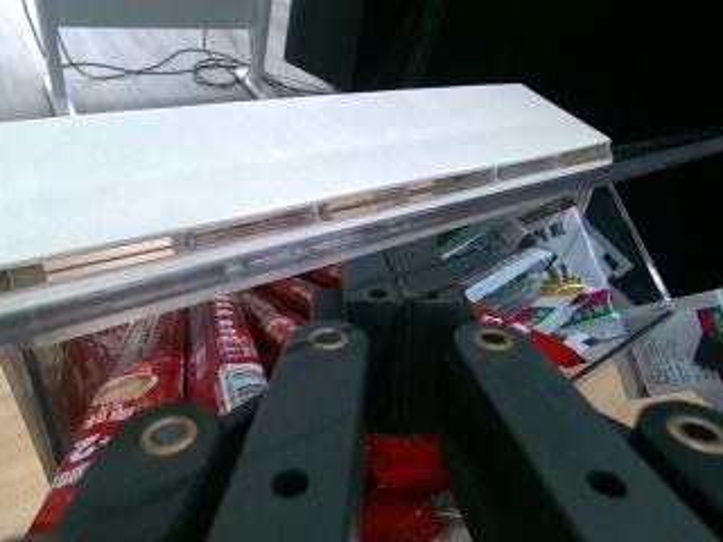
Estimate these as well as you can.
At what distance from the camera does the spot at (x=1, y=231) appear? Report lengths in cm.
11.6 cm

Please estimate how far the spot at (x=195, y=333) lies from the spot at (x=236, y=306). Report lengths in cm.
1.7 cm

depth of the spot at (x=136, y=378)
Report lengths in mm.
129 mm

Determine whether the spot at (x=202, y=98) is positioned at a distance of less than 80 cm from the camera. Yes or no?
no

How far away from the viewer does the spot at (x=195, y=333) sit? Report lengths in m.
0.157 m

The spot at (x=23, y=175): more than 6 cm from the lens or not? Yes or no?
yes

